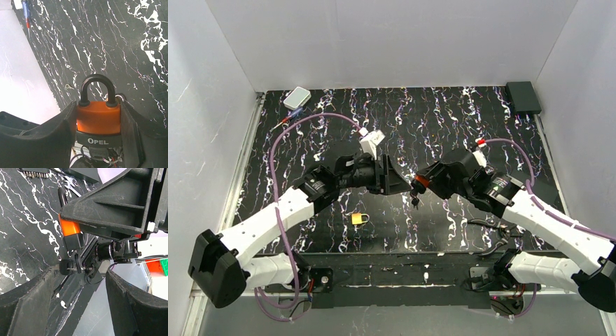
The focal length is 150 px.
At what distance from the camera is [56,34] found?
543 millimetres

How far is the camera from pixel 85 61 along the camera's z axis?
464 millimetres

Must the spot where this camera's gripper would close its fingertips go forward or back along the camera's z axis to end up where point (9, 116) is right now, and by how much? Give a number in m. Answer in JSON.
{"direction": "forward", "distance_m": 0.078}

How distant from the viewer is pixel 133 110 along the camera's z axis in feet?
0.37

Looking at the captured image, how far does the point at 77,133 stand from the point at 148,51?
22.1 cm

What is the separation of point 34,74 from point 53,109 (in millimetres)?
207

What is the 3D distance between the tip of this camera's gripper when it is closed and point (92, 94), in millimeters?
345

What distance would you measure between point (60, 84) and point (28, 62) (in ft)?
0.88

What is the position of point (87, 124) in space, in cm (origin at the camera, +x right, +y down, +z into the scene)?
(0.4, 3.8, 14.2)

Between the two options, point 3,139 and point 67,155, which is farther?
point 67,155

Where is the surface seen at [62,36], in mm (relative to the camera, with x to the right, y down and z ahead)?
(-71, -158, 517)

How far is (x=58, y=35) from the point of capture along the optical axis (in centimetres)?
53.3

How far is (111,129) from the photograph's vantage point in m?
0.14

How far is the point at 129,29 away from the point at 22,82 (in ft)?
2.04

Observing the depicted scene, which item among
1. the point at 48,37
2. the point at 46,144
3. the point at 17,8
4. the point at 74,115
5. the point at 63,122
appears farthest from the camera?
the point at 17,8

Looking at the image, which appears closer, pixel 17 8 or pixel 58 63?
pixel 58 63

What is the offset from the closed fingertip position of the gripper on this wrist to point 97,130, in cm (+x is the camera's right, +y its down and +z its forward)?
(-0.4, 2.3, -0.7)

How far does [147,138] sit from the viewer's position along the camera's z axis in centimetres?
6.0

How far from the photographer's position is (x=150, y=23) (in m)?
0.26

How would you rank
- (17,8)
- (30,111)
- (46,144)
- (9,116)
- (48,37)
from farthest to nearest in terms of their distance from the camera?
(30,111) > (17,8) > (48,37) > (9,116) > (46,144)

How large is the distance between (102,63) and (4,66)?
0.55m

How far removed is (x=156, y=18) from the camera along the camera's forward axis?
25.4 cm

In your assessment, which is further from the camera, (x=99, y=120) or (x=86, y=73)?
(x=86, y=73)

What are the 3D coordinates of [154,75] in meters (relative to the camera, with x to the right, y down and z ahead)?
(0.143, -0.017, 0.293)

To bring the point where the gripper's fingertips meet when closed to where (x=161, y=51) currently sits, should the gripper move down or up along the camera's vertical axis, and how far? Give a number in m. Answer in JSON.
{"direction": "up", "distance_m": 0.080}

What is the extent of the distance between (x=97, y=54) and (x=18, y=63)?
52.6cm

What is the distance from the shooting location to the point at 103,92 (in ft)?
1.45
